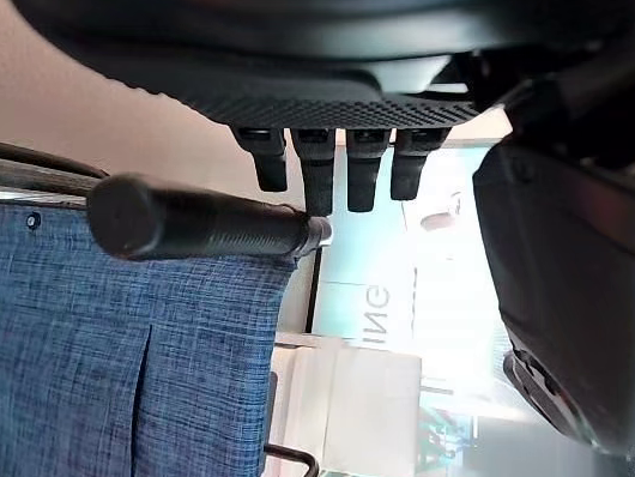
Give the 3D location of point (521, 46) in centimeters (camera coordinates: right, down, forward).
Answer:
(2.9, -2.7, 5.0)

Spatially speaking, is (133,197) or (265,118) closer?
(265,118)

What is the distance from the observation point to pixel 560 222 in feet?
0.202

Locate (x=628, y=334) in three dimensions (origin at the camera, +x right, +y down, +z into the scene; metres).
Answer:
(0.054, 0.017, 0.059)

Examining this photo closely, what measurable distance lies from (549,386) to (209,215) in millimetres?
122

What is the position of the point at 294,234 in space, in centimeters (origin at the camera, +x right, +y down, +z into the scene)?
(-0.9, -0.1, 14.1)

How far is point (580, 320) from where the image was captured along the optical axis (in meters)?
0.066

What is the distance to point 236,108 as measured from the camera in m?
0.075

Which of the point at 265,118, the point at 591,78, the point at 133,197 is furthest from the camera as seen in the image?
the point at 133,197

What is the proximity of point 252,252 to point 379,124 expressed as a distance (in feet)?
0.244

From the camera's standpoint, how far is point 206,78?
0.203 feet

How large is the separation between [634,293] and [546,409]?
0.163ft

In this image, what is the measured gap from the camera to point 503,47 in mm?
51

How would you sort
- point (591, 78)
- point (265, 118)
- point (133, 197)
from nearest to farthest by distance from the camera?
point (591, 78), point (265, 118), point (133, 197)

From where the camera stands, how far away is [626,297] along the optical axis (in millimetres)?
58

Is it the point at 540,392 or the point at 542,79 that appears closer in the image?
the point at 542,79

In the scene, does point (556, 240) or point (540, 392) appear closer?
point (556, 240)

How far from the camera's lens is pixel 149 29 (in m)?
0.053

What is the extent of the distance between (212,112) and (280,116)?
1.4 cm

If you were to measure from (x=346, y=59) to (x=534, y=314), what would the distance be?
6.5cm

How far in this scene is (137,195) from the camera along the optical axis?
120 mm

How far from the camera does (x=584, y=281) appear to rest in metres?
0.063
